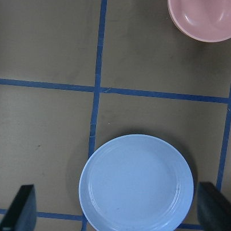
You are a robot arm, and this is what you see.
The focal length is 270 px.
Input: How far does the TCP still need to travel forward to reach the level of the blue plate at (136, 184)? [centimeters] Format: JSON
Output: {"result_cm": 30.9}
Input: Relative to the TCP, is the blue plate at (136, 184) off to the right? Format: JSON
Output: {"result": true}
